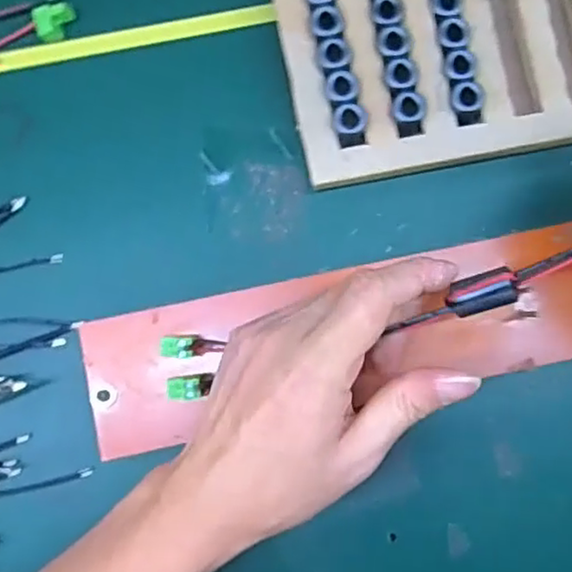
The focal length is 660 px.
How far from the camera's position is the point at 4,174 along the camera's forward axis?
382mm

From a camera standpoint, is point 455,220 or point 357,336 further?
point 455,220

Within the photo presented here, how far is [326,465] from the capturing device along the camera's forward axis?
0.925ft

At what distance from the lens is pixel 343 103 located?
0.339 m

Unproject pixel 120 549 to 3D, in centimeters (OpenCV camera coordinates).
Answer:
(-7.0, 11.5, 30.6)

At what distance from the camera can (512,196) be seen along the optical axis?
36.0 cm

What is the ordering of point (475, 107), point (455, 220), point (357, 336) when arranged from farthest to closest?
point (455, 220) > point (475, 107) > point (357, 336)

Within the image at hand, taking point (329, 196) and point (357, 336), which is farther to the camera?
point (329, 196)

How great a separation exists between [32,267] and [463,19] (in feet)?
0.868

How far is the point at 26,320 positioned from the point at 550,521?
0.305 metres

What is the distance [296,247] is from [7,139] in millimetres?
168

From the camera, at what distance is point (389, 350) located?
321 millimetres

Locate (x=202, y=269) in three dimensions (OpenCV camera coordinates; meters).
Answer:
(-0.044, -0.009, 0.374)

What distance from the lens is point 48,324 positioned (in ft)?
1.234

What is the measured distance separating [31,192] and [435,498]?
0.274 m

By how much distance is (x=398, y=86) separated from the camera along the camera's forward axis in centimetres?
33.6

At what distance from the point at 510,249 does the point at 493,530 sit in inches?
5.98

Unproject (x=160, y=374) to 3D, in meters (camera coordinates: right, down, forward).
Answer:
(-0.063, 0.046, 0.356)

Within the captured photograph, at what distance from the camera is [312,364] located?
0.890 feet

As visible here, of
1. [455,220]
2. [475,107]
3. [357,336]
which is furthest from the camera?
[455,220]

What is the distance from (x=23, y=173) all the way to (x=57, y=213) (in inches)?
1.11

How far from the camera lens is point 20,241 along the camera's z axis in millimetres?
378

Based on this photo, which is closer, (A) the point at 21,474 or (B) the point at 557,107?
(B) the point at 557,107
